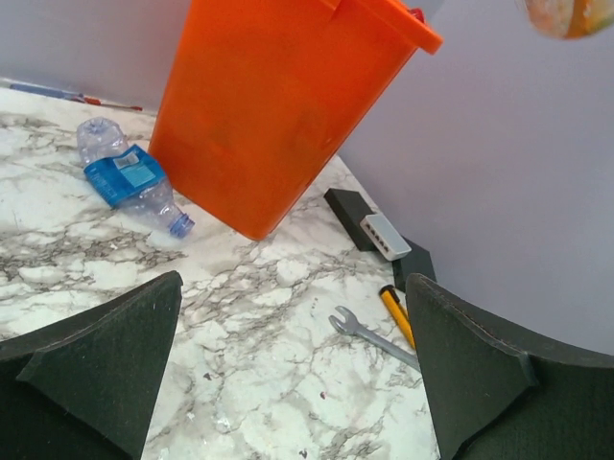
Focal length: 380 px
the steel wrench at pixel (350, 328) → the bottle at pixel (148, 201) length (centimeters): 35.2
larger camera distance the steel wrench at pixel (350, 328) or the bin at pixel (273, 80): steel wrench
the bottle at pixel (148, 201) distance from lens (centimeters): 52.2
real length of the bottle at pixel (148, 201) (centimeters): 20.3
